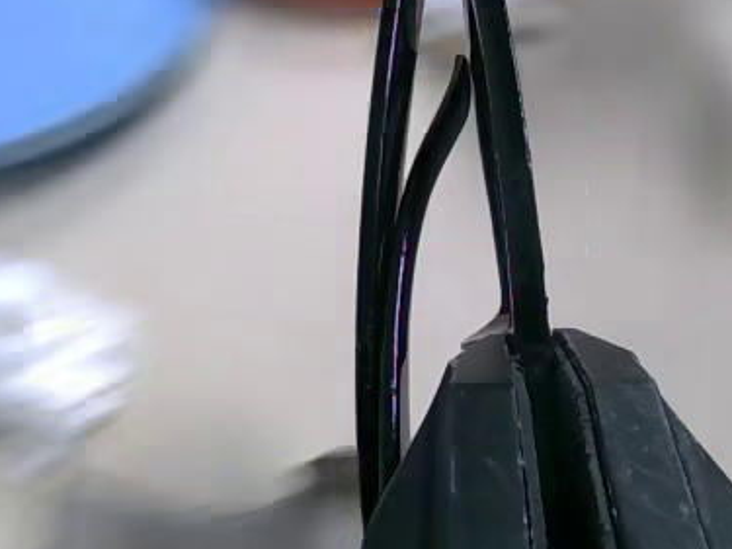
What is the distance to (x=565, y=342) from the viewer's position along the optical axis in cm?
8.3

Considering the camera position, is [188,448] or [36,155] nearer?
[188,448]

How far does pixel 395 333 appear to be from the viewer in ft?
0.368

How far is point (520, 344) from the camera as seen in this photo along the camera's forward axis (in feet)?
0.274

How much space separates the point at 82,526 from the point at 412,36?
157 mm

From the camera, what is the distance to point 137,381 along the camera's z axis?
230 millimetres

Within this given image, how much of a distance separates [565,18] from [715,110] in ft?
0.248

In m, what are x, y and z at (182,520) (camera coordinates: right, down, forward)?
(-0.047, 0.064, 0.203)

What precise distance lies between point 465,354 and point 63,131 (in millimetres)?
230

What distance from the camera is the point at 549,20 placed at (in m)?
0.307

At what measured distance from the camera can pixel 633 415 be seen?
0.224 feet

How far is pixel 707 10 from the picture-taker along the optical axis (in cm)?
30.2

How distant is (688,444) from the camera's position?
6.7 centimetres

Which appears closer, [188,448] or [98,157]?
[188,448]

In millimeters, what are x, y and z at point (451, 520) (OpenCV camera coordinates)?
(7, 20, 61)

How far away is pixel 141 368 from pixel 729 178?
0.197m

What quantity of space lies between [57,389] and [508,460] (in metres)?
0.183

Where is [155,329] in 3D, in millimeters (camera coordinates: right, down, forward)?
(-62, 17, 240)

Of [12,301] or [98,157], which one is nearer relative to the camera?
[12,301]

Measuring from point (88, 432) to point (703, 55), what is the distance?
0.252 m

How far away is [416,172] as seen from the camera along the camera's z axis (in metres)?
0.122
